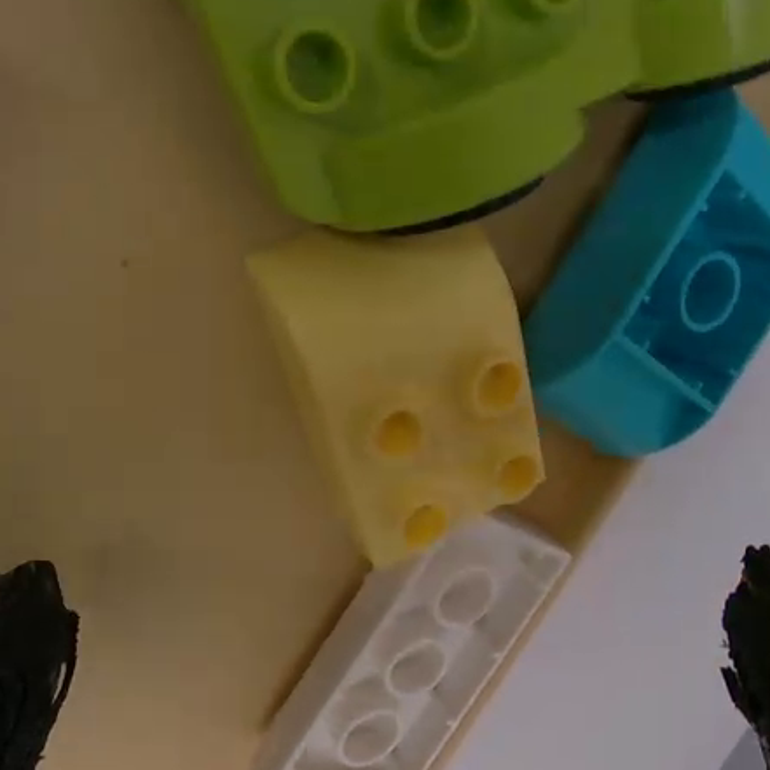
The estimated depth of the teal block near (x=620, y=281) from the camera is 11 centimeters.
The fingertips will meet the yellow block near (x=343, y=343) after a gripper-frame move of 1 centimeter to the left, 3 centimeters up and 1 centimeter forward.
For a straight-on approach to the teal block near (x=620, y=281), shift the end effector 4 centimeters to the right and 4 centimeters up.
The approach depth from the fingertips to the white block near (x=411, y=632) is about 2 centimeters.
